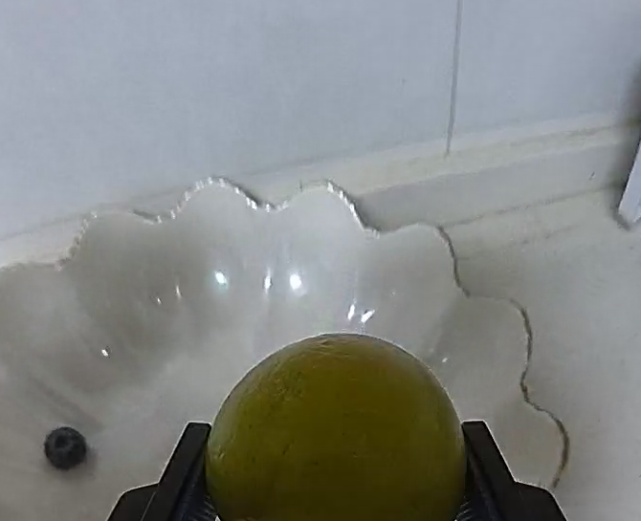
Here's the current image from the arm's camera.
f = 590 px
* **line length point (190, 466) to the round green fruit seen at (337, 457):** 0.029 m.
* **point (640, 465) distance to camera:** 0.258 m.
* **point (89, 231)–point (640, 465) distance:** 0.316 m.
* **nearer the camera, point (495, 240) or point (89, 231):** Point (89, 231).
